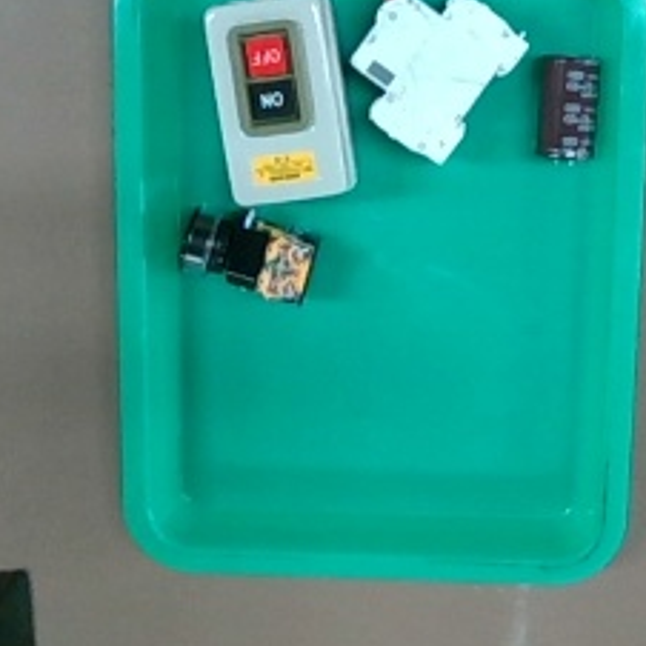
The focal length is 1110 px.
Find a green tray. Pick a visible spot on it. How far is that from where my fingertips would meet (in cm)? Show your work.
Where the fingertips would meet: pixel (368, 585), depth: about 16.4 cm
Green tray: pixel (418, 424), depth: about 59.9 cm
Ahead = object depth - fingertip depth = 59.9 - 16.4 = 43.5 cm
Right of the fingertips: about 0.0 cm
Down from the fingertips: about 7.7 cm
Total distance = sqrt(ahead^2 + right^2 + down^2) = sqrt(43.5^2 + 0.0^2 + 7.7^2) = 44.2 cm
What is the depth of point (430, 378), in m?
0.595
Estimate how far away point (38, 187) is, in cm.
58.8
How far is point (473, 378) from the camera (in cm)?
59.5
